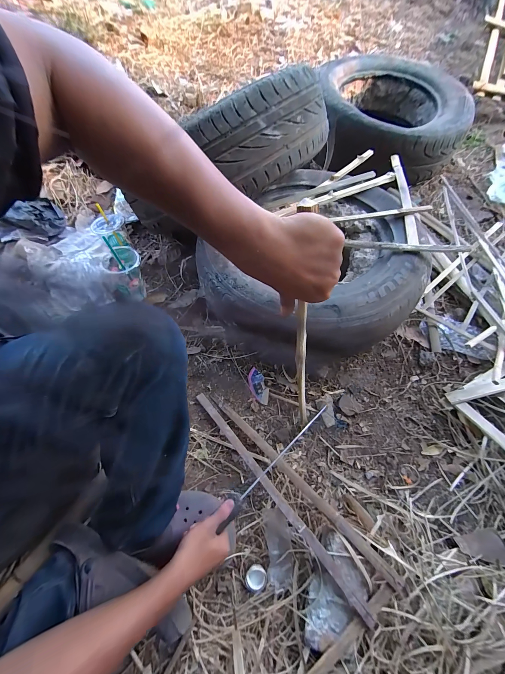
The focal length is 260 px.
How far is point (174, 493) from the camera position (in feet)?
1.480

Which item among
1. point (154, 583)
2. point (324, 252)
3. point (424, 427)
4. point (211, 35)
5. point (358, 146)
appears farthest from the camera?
point (211, 35)

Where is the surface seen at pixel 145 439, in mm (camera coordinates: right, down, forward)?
(-152, 147, 372)

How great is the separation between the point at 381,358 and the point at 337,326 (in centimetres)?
26.4

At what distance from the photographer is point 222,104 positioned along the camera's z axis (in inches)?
20.40

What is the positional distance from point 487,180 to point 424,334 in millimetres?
885

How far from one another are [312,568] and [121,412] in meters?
0.486

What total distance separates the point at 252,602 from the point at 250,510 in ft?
0.470

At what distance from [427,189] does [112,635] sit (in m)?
1.507

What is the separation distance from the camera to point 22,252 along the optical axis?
0.842 meters

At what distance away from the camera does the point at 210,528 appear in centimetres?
42.3

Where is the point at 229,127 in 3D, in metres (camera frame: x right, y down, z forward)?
(-0.047, -0.423, 0.528)

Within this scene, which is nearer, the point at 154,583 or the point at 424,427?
the point at 154,583

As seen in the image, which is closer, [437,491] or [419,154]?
[437,491]

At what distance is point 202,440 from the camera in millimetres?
615

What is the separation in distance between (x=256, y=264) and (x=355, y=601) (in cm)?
56.0

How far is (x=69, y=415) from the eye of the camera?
0.306 meters

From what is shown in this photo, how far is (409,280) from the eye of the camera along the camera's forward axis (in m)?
0.565

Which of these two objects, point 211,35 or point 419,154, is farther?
point 211,35

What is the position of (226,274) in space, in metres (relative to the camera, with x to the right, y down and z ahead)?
(-0.056, -0.136, 0.573)

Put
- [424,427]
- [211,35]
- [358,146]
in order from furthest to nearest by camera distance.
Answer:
[211,35], [358,146], [424,427]

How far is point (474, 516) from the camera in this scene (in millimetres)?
547

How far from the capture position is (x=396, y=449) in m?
0.609
